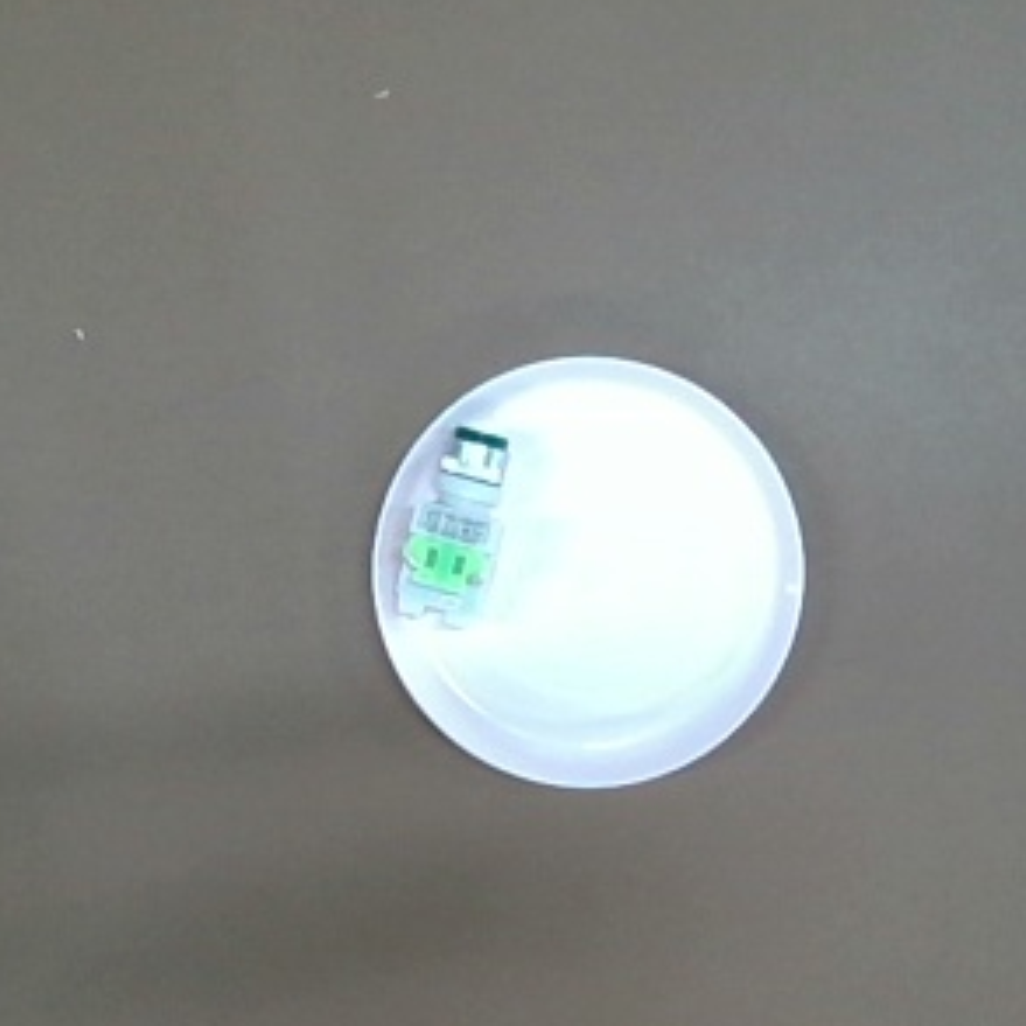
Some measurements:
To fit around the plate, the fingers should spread 0.183 m.
